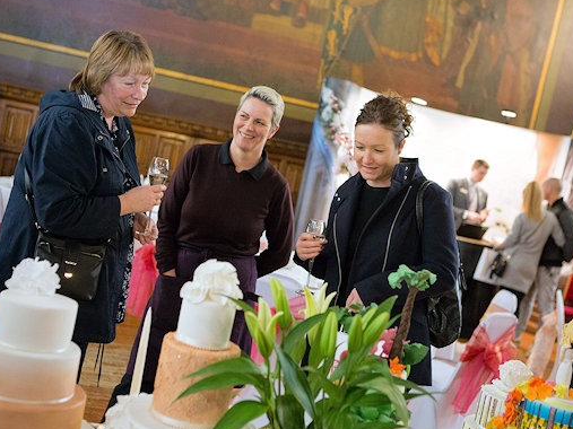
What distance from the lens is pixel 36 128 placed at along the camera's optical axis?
276 centimetres

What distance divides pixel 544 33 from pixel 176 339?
39.6ft

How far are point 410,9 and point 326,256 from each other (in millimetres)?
9458

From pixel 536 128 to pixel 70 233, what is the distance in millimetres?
10664

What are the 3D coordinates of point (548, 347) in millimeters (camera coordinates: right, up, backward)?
(2303, -1167, -7349)

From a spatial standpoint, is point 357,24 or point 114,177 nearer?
point 114,177

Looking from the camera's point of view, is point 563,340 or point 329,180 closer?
point 563,340

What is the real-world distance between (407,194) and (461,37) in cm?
986

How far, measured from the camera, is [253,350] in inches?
150

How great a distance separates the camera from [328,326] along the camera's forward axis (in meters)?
1.28

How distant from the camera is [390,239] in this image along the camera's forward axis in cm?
270

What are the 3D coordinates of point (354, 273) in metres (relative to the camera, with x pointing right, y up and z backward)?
(0.22, -0.20, -2.76)

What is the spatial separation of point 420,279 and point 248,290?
78.5 inches

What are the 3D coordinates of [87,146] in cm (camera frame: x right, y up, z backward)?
(-65, 22, -274)

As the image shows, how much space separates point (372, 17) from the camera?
11524 millimetres

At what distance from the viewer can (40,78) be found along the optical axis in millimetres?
10161

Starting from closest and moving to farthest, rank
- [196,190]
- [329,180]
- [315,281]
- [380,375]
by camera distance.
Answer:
[380,375] → [315,281] → [196,190] → [329,180]

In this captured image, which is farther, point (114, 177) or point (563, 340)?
point (114, 177)

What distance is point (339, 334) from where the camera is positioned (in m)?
1.67

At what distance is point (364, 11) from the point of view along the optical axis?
37.7 feet

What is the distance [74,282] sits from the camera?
9.03 feet

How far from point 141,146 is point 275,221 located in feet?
24.6

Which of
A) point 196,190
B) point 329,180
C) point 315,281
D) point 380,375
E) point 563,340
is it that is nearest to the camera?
point 380,375
